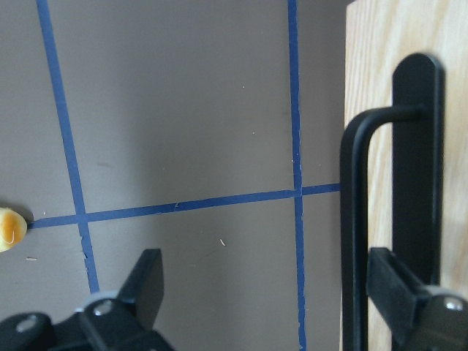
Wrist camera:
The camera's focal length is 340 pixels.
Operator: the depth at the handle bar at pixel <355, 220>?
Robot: 139mm
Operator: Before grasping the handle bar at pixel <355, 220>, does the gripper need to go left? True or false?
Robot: false
